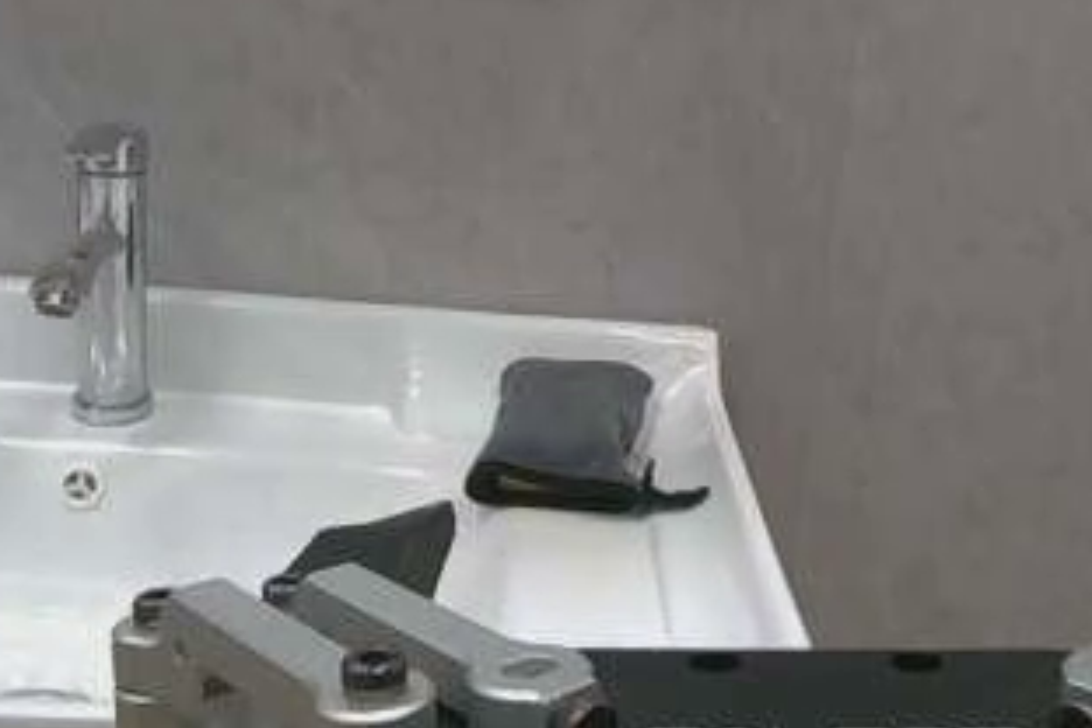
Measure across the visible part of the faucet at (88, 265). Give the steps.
True size ≈ 20.0 cm
Edge pixels: (85, 128), (93, 425)
Size in the image = √((93 - 85)² + (425 - 128)²) = 297 px
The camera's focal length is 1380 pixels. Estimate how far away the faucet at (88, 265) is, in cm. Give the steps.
Depth = focal length · true size / size in the image = 1380 · 20.0 / 297 = 92.9 cm
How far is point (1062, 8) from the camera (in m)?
1.03
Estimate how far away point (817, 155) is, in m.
1.02
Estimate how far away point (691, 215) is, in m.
1.02
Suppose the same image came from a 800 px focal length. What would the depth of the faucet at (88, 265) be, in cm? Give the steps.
Depth = focal length · true size / size in the image = 800 · 20.0 / 297 = 53.9 cm
